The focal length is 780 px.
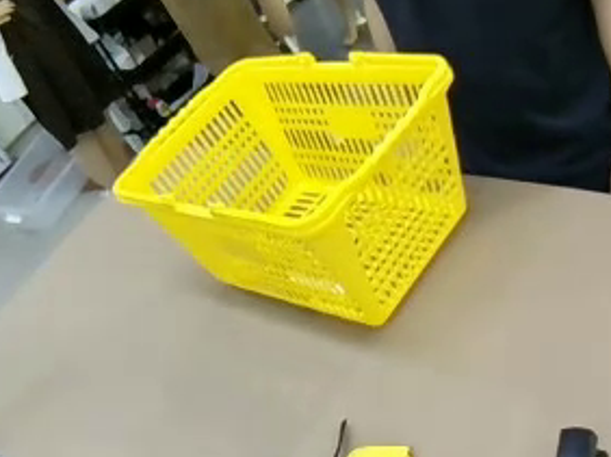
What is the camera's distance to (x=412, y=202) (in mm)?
777

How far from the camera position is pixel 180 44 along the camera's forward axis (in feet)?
10.936

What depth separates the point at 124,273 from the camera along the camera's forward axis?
3.695 feet

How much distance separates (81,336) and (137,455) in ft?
0.912

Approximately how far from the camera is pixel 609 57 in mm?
979

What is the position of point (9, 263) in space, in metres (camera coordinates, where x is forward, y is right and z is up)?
(3.610, -1.428, -0.145)

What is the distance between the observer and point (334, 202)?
2.229 feet

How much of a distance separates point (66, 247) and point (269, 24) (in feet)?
5.123

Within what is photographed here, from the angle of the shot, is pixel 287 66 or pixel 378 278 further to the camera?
pixel 287 66

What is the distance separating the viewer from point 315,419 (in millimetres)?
758

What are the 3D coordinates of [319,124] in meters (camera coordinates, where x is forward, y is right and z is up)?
(0.968, 0.017, 0.129)

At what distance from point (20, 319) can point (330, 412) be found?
635mm

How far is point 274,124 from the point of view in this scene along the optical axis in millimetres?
1019

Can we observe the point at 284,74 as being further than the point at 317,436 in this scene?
Yes

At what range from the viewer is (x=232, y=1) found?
231.4 centimetres

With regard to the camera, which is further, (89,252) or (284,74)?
(89,252)

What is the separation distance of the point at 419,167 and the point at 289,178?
0.312 m
